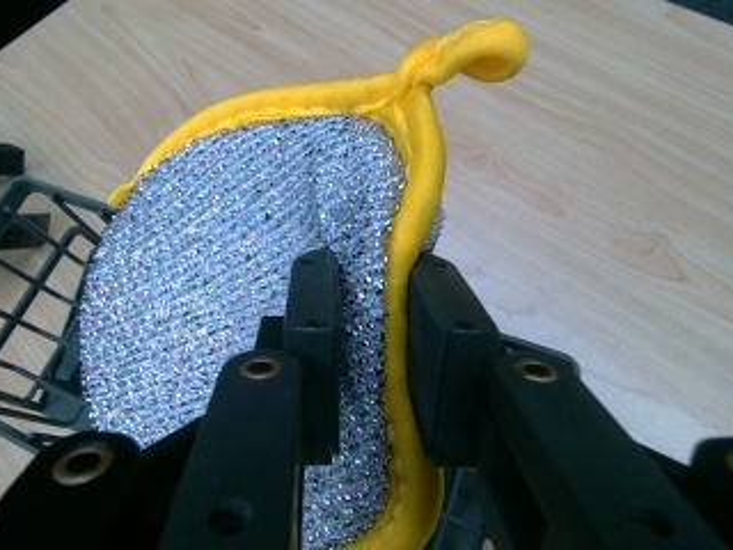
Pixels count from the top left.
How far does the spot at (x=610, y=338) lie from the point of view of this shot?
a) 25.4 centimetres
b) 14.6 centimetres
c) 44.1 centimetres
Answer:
a
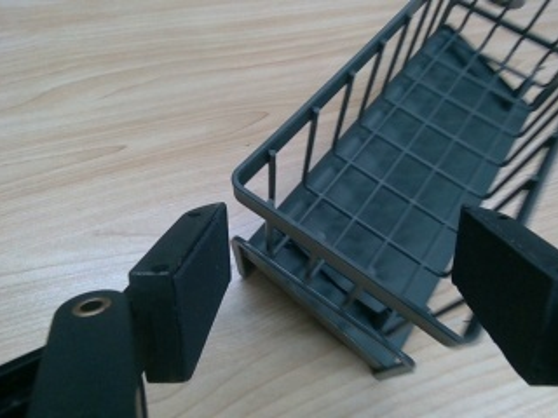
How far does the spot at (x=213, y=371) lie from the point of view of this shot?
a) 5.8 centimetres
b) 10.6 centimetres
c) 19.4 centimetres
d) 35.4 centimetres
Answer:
c
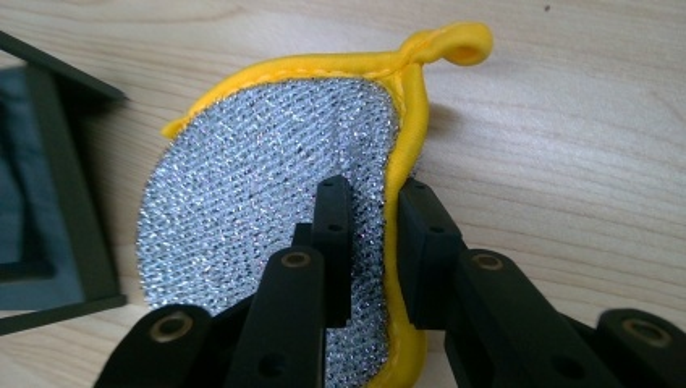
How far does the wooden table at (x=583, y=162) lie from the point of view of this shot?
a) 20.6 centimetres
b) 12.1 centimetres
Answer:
b
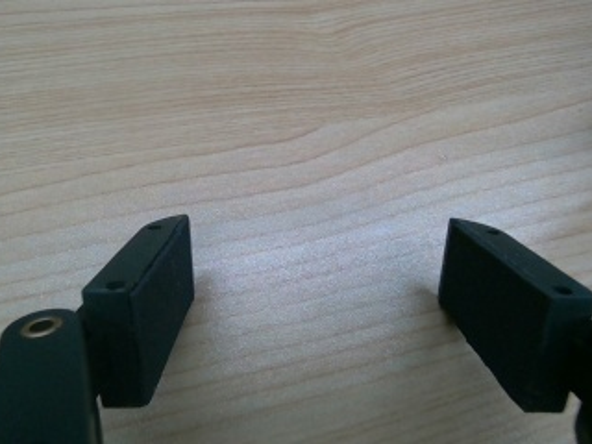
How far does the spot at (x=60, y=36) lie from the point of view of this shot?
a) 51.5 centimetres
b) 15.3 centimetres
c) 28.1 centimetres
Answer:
b
